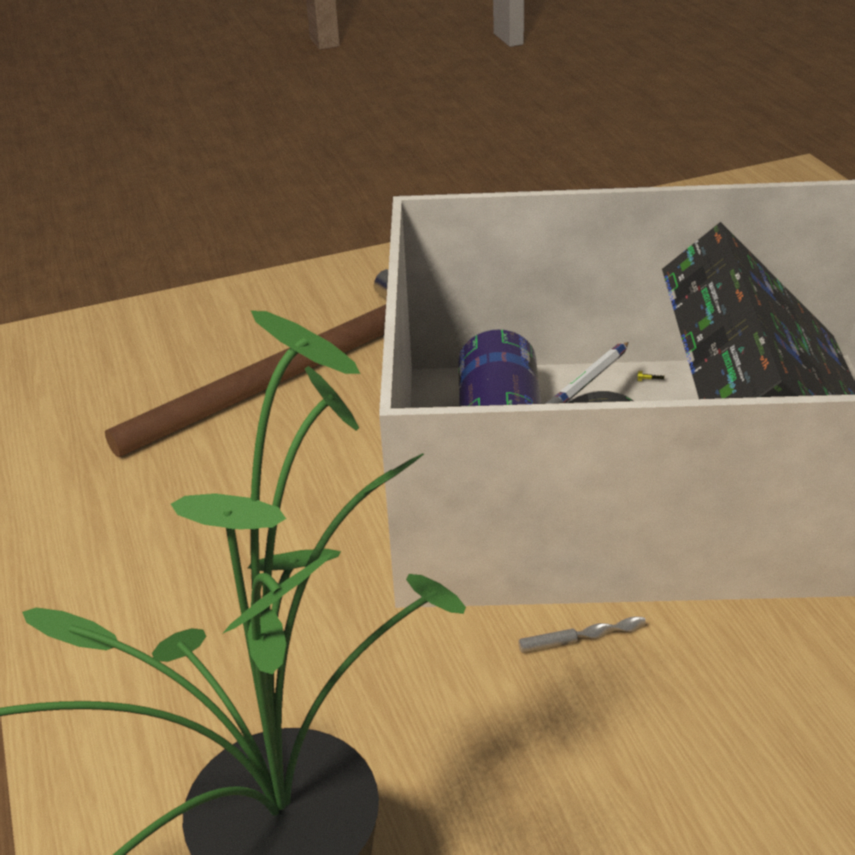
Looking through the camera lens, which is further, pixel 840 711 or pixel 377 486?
pixel 840 711

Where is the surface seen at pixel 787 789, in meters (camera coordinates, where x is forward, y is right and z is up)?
(0.742, 0.216, -0.217)

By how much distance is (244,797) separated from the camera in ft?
2.11

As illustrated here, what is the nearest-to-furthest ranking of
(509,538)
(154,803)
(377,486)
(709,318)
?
1. (377,486)
2. (154,803)
3. (509,538)
4. (709,318)

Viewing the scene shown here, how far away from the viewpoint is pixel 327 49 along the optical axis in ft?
12.28

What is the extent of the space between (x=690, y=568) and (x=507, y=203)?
1.118 ft

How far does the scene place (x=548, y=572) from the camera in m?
0.85

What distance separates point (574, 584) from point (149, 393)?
0.45 meters

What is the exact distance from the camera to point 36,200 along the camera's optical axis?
300.7 cm

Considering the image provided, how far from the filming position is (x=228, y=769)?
2.163 ft

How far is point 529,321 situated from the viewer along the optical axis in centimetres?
107.6

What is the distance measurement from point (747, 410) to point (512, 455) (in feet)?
0.49

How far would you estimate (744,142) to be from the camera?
3.10 meters

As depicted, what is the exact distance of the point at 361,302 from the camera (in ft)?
3.96

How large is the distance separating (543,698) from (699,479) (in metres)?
0.17

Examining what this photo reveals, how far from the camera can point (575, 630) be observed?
83.9cm

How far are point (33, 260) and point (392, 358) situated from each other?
2151 mm

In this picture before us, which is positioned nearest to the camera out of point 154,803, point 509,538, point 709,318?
point 154,803

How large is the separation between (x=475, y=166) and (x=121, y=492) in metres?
2.21

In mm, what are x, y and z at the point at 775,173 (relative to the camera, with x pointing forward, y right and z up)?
(1390, 392, 285)

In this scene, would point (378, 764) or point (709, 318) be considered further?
point (709, 318)

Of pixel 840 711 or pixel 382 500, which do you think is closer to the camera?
pixel 840 711

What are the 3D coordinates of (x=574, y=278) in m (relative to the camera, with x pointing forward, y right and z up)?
(1.050, 0.125, 0.127)
